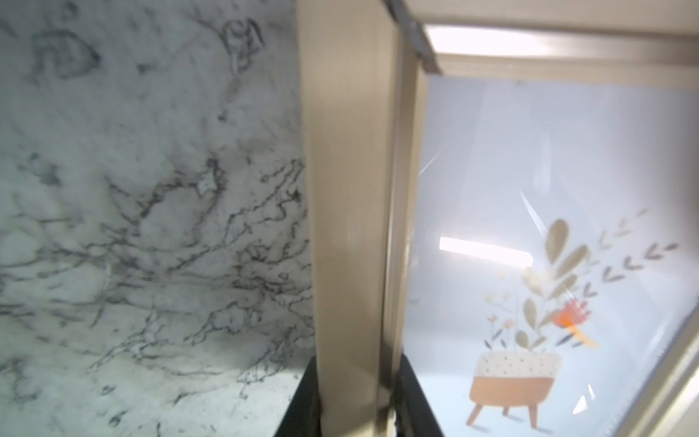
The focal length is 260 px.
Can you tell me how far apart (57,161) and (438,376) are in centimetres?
12.9

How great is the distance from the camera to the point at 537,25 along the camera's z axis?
1.99 inches

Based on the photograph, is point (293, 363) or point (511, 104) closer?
point (511, 104)

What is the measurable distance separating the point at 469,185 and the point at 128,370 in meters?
0.124

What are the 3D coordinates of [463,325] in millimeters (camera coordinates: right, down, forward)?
(39, 34, 90)

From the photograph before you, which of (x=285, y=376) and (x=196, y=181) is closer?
(x=196, y=181)

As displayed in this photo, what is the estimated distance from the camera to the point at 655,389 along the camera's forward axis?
0.104 metres

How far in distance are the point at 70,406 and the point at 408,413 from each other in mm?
120

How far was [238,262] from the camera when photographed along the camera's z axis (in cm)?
7.6

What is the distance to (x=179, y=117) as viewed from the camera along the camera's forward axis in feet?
0.202

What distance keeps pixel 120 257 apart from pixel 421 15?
0.095 metres

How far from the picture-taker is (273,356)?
3.59 inches

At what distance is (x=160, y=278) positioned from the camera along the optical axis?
7.7 cm

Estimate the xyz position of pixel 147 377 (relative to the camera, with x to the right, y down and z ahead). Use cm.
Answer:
(-7.1, 5.2, 9.2)

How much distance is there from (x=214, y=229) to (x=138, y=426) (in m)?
0.088

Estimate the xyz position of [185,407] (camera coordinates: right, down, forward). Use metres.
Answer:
(-0.062, 0.066, 0.098)

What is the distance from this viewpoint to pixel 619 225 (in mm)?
77

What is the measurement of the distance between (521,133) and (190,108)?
8.0cm

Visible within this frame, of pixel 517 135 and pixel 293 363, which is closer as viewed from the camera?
pixel 517 135

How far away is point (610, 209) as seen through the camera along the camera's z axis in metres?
0.075

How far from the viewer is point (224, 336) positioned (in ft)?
0.284
